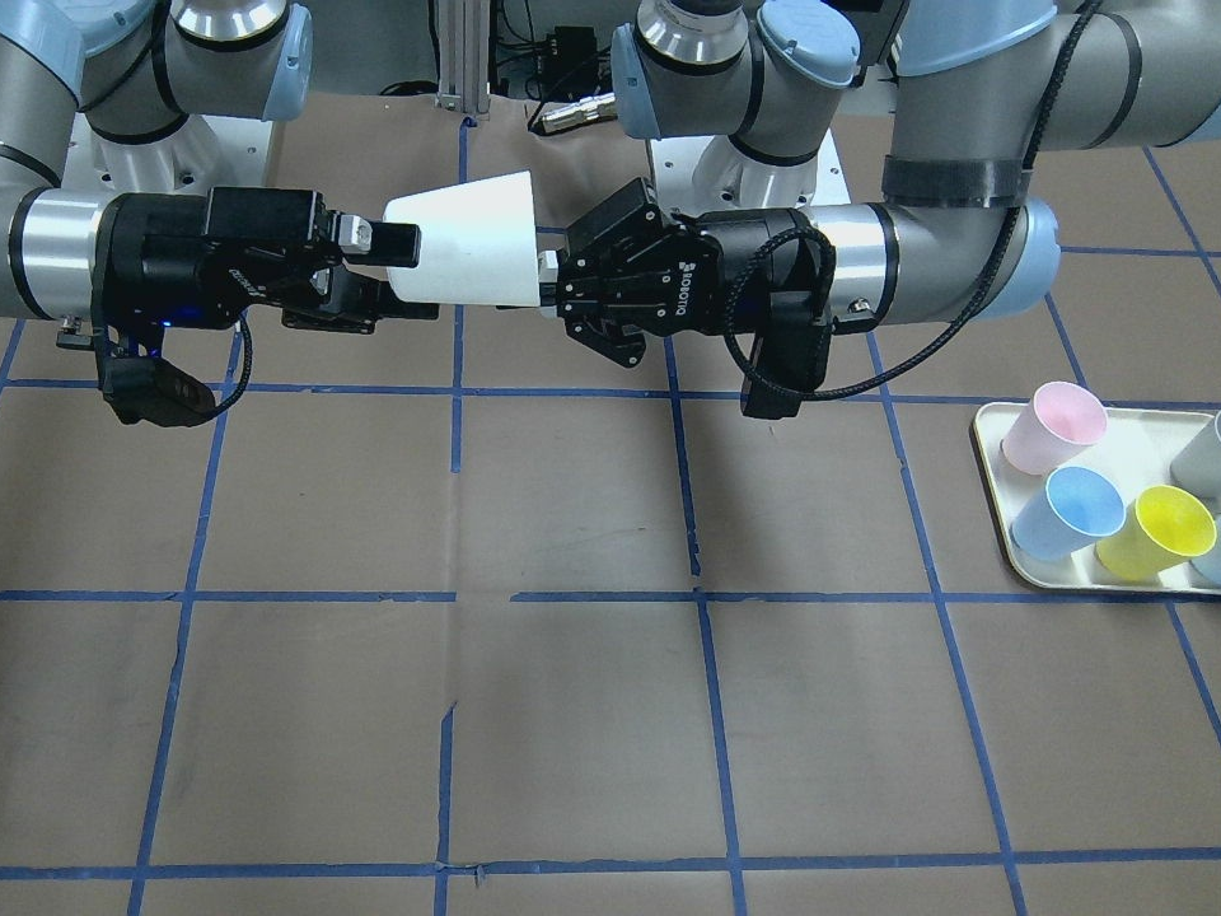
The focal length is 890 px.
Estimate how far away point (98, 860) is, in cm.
72.2
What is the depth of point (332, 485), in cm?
90.7
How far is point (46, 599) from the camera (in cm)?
83.1
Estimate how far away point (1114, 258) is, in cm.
111.2
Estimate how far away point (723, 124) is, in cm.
96.7
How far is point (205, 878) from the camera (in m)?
0.719
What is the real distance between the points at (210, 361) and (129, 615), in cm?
29.5
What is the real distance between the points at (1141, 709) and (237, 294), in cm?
87.2
